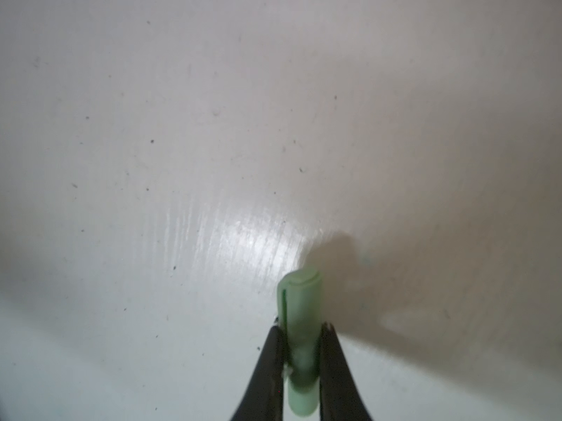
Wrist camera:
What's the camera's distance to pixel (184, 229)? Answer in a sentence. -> The range from the camera to pixel (184, 229) is 0.112 meters.
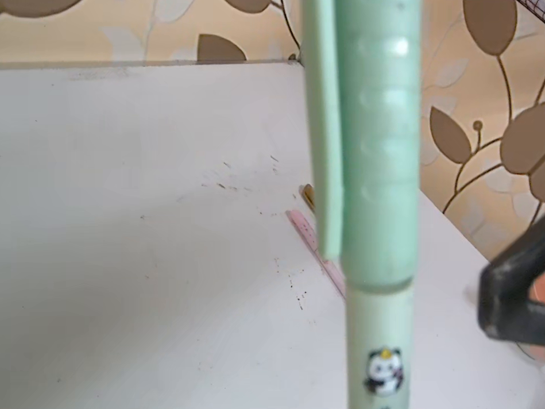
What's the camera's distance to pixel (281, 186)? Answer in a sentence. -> The range from the camera to pixel (281, 186) is 0.529 meters.
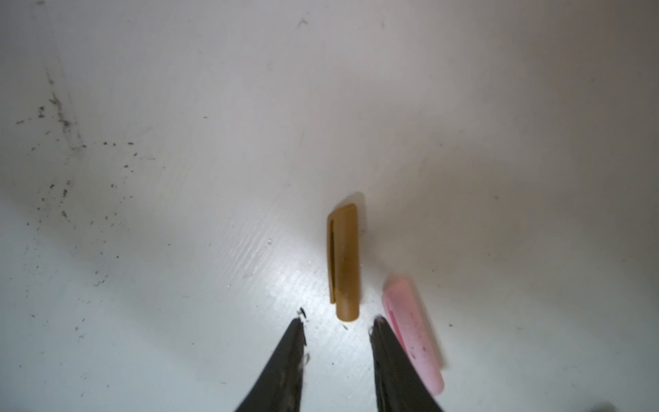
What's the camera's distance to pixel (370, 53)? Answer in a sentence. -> The range from the camera to pixel (370, 53) is 0.118 meters.
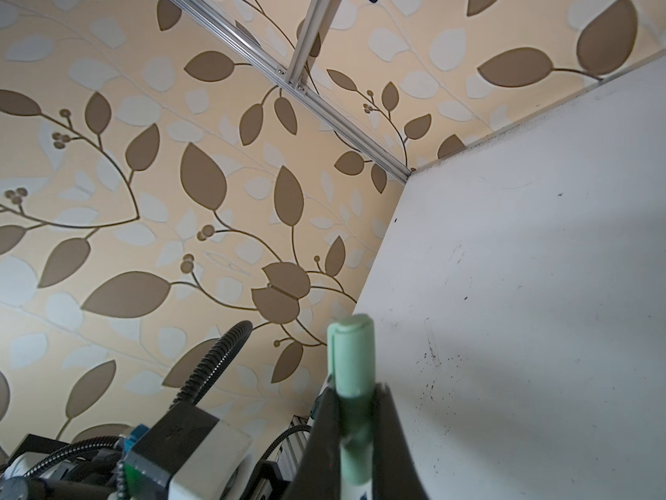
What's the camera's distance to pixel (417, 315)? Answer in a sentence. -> The range from the camera to pixel (417, 315) is 0.514 meters.
